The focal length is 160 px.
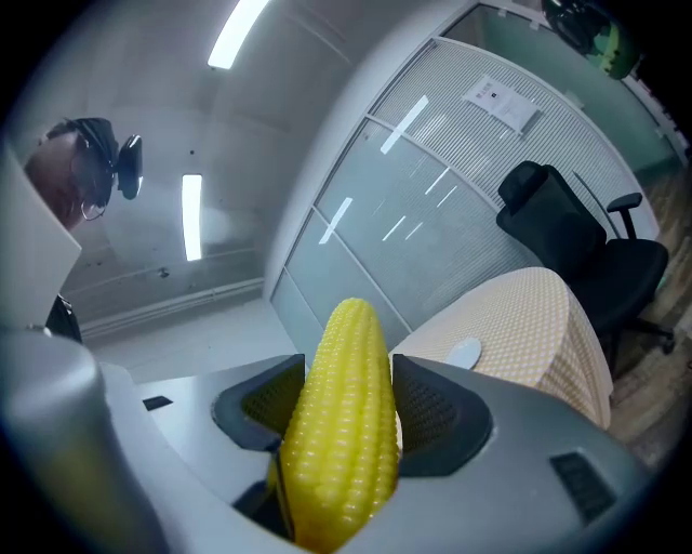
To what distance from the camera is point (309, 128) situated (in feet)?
5.076

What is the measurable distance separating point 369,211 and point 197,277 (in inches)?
130.45

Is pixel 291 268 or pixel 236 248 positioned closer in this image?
pixel 291 268

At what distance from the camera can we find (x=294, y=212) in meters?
2.012

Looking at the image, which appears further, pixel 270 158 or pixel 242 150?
pixel 270 158

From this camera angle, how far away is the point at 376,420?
0.062 metres

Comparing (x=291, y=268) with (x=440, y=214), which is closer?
(x=440, y=214)

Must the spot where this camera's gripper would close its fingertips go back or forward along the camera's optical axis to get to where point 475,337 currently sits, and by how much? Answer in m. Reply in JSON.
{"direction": "forward", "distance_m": 0.354}

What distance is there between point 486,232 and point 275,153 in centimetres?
274.5

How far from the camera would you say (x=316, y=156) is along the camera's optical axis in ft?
5.230

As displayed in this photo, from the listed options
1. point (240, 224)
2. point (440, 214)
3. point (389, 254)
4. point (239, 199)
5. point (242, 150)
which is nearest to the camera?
point (440, 214)

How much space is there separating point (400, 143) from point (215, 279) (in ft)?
12.142

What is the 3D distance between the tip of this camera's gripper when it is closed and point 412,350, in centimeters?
84.5

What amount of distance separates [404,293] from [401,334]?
0.401 m

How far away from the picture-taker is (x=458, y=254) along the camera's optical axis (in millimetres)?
1005

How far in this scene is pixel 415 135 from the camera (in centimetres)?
96.0

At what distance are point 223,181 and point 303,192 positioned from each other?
52.02 inches

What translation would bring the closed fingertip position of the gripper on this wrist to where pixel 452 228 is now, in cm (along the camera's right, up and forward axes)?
(73.5, 38.2, 89.0)

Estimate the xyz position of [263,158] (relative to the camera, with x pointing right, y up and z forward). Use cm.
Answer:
(-124.2, 174.2, 195.1)

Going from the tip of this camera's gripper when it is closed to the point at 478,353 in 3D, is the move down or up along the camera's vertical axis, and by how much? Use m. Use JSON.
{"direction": "down", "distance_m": 0.161}

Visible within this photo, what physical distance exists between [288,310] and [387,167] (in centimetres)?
246.9

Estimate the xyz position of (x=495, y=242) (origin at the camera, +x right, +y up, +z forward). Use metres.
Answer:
(0.962, 0.217, 0.835)

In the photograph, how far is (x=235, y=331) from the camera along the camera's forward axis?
2.542m

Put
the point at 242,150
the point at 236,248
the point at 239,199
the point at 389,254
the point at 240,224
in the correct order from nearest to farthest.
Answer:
the point at 389,254 < the point at 242,150 < the point at 239,199 < the point at 240,224 < the point at 236,248

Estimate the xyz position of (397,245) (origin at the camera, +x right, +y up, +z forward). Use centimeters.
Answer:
(40.5, 25.4, 128.1)

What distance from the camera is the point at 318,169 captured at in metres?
1.616

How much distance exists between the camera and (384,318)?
1498mm
